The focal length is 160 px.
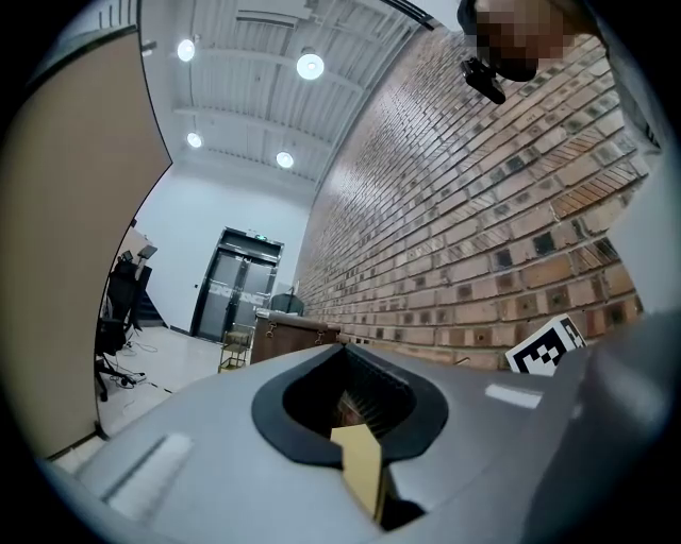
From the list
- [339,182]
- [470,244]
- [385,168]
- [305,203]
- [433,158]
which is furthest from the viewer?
[305,203]

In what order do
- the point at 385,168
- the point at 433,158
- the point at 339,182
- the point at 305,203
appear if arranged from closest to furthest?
the point at 433,158 < the point at 385,168 < the point at 339,182 < the point at 305,203

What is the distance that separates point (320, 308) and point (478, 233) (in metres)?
1.344

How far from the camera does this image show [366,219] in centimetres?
106.9

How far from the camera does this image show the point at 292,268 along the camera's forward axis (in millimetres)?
4698

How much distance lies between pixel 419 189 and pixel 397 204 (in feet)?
0.500

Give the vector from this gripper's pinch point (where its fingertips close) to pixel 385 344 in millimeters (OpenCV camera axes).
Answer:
(171, 252, 480)

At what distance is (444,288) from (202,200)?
20.618ft

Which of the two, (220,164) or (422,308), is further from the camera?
(220,164)

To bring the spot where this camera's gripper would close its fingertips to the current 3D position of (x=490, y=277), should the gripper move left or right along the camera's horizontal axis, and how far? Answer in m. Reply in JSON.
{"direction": "right", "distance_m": 0.361}

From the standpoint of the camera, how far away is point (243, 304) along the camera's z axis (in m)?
4.028

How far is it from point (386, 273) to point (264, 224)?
492.1 centimetres

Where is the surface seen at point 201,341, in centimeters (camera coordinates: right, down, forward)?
(-347.1, 183.8, 306.0)

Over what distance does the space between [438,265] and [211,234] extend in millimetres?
5483

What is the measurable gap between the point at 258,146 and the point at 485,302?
6.510m

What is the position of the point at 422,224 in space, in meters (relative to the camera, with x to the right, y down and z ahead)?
(0.321, -0.171, 0.575)

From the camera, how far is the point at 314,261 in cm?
234.5

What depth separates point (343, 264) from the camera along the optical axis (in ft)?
4.132

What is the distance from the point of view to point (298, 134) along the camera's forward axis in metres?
3.767

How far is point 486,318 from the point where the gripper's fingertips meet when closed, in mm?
391

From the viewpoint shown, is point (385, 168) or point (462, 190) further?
point (385, 168)

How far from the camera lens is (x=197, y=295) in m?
3.447

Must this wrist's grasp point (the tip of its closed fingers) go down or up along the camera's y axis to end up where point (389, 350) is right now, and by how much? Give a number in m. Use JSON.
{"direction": "down", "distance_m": 0.259}

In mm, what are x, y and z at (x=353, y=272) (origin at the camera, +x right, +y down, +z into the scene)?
(86, 27, 1041)

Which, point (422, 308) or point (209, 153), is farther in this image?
point (209, 153)

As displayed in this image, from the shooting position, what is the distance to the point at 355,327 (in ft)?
2.721

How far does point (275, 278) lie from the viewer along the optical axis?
4463 millimetres
